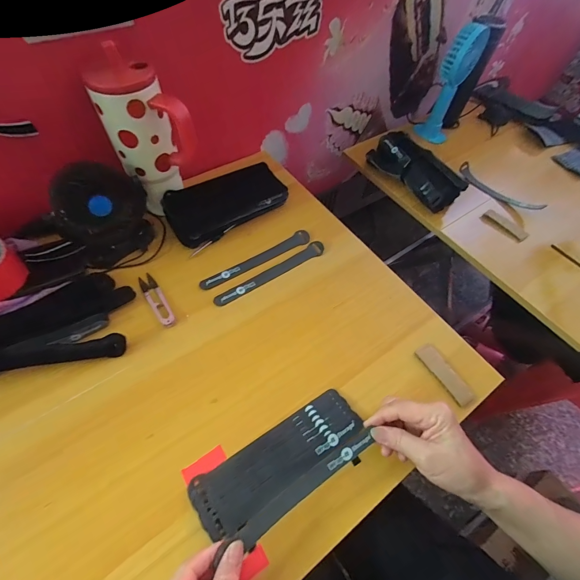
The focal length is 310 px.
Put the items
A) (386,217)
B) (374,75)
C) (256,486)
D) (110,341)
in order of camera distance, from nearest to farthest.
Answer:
(256,486) → (110,341) → (374,75) → (386,217)

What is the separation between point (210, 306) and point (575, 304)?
0.950m

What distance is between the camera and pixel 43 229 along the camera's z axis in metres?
0.505

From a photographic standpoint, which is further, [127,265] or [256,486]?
[127,265]

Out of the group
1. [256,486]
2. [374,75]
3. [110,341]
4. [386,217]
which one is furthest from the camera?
[386,217]

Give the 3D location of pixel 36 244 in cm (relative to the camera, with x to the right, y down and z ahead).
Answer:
(-38.9, -7.0, 47.6)

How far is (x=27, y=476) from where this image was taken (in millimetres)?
327

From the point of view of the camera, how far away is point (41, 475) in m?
0.330

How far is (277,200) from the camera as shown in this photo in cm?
54.6

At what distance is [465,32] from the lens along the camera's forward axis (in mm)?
583

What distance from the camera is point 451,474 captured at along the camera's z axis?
0.967 feet

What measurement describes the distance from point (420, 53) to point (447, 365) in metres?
0.691

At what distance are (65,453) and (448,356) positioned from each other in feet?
1.599

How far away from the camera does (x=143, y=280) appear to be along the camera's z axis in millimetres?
473

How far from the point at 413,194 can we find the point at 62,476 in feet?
2.343

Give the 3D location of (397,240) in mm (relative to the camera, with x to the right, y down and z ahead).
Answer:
(455, -211, 1316)

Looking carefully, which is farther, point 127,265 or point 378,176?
point 378,176

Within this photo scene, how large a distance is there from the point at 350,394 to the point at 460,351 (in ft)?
0.564

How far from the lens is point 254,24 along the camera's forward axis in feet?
1.542

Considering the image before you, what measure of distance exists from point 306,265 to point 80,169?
33.6cm

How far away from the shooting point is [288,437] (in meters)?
0.368

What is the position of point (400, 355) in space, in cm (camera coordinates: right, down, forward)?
(15.4, 9.1, 43.4)

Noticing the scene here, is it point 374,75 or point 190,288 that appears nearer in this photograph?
point 190,288
